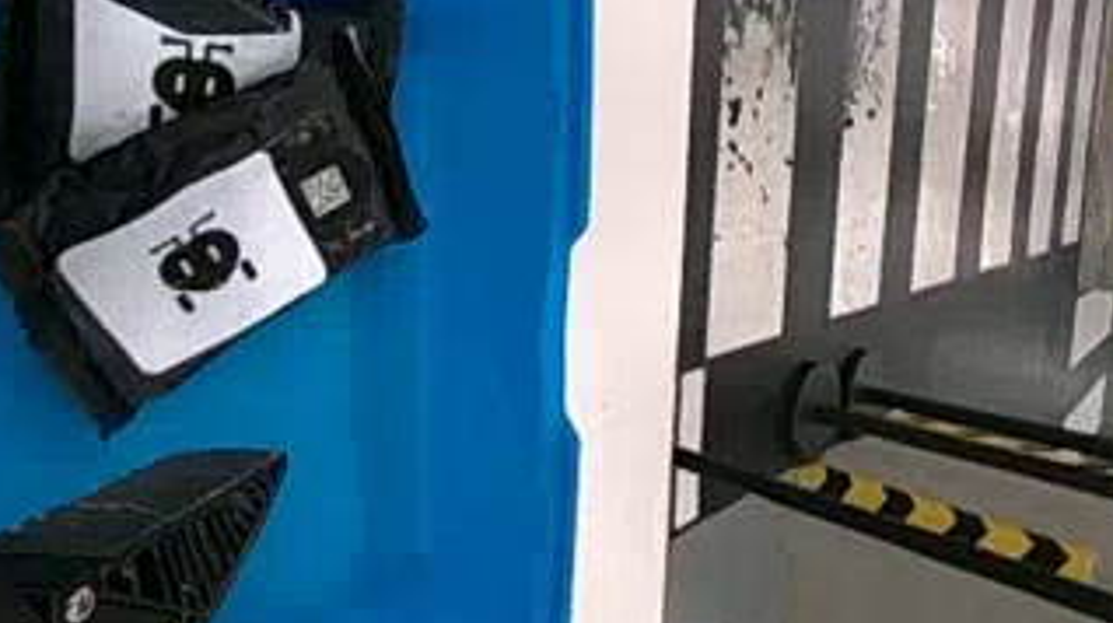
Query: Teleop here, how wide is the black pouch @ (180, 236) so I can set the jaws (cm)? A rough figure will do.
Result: I'd put it at 7 centimetres.
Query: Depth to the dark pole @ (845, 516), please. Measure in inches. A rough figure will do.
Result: Looks like 60 inches.
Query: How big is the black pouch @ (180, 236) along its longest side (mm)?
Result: Around 129 millimetres long.
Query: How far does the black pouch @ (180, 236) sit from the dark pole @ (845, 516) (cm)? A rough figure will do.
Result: Around 156 centimetres, point to point.
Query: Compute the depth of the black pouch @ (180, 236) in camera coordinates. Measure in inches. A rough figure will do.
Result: That's 9 inches.
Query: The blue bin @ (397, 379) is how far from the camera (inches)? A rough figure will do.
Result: Somewhere near 13 inches.
